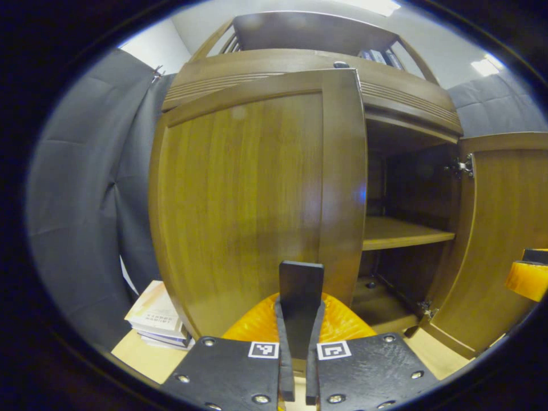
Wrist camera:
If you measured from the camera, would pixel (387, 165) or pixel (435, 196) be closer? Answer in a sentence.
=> The nearer one is pixel (435, 196).
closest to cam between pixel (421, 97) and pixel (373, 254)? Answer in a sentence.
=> Pixel (421, 97) is closer to the camera.
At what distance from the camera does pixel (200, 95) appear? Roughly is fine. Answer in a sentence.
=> Pixel (200, 95) sits about 23 centimetres away.
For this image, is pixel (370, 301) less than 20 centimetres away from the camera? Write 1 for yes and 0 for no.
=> 0
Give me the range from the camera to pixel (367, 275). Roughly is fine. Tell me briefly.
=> Approximately 64 centimetres.
